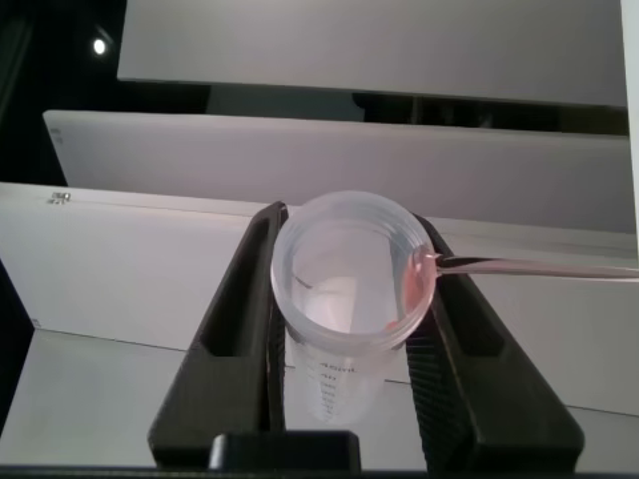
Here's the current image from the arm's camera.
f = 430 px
- How far away from the viewer does pixel <144, 189> sit?
A) 2076mm B) 3799mm C) 1135mm D) 620mm
- C
- Please tell me the depth of pixel <73, 253> as seen from the camera.
A) 2782mm B) 959mm C) 1634mm
- B
- how much further back is pixel <514, 28> compared to pixel <61, 288>
A) 129mm B) 80mm C) 207mm D) 334mm
- D
- What is the depth value of pixel <183, 353>?
A) 2338mm B) 1596mm C) 1089mm
- C
- How far away from the viewer does pixel <574, 87> sit?
A) 3217mm B) 2066mm C) 1327mm D) 5009mm
- C
- how far away is pixel <554, 289> from the camera in this shot
A) 505mm B) 818mm
- B
